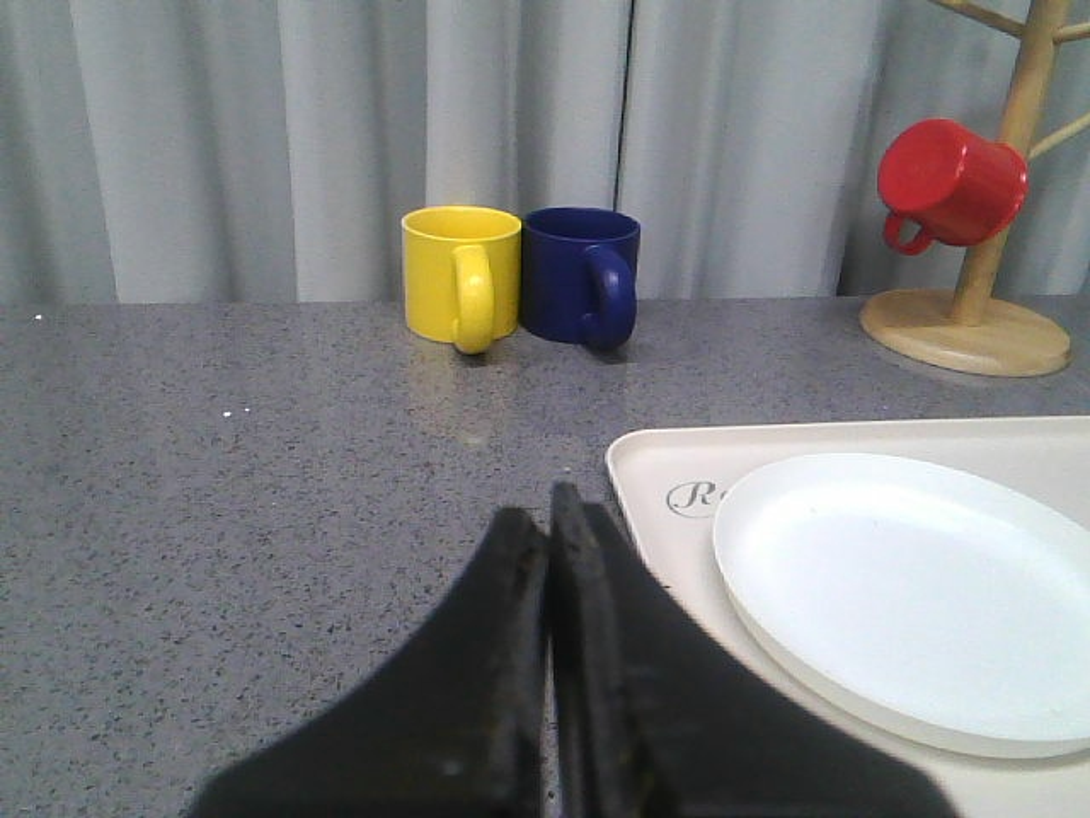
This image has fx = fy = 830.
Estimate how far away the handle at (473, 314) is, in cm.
58.2
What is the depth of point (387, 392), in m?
0.55
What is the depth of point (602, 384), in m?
0.57
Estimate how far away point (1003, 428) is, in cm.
52.3
